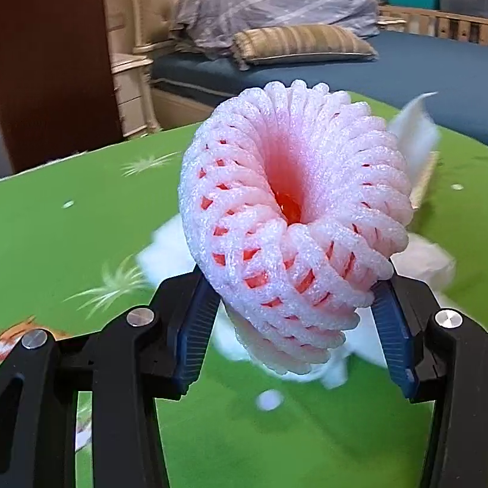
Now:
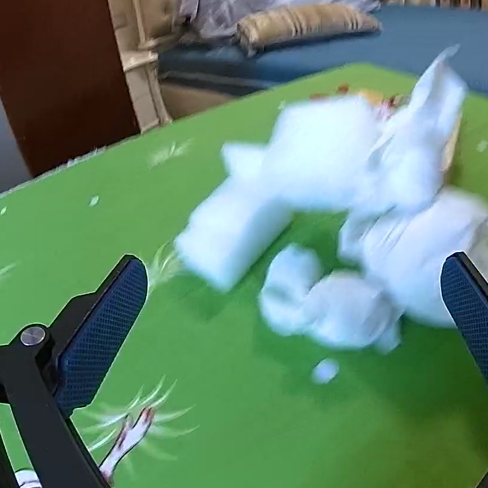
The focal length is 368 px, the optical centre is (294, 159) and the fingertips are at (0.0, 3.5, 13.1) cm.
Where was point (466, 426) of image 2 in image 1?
[405, 465]
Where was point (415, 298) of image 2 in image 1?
[363, 337]
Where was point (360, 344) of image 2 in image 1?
[306, 376]
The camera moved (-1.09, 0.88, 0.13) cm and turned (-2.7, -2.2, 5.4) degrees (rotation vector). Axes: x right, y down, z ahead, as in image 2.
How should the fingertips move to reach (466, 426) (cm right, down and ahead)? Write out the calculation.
Same point in image 1: (405, 465)
Lens distortion: too large to triangulate
Estimated depth ≈ 12.8 cm
Right of the camera ≈ 8.3 cm
Down from the camera ≈ 12.9 cm
From the fingertips = (right, down, depth) - fingertips = (8.3, 12.9, 12.8) - (0.0, 3.5, 13.1) = (8.3, 9.4, -0.3) cm
Would the fingertips close on that exact spot? no
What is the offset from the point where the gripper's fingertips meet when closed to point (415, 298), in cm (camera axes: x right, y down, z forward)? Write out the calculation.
Same point in image 1: (363, 337)
Lens distortion: too large to triangulate
Estimated depth ≈ 16.1 cm
Right of the camera ≈ 5.8 cm
Down from the camera ≈ 6.7 cm
From the fingertips = (right, down, depth) - fingertips = (5.8, 6.7, 16.1) - (0.0, 3.5, 13.1) = (5.8, 3.2, 3.0) cm
Would the fingertips close on that exact spot? no
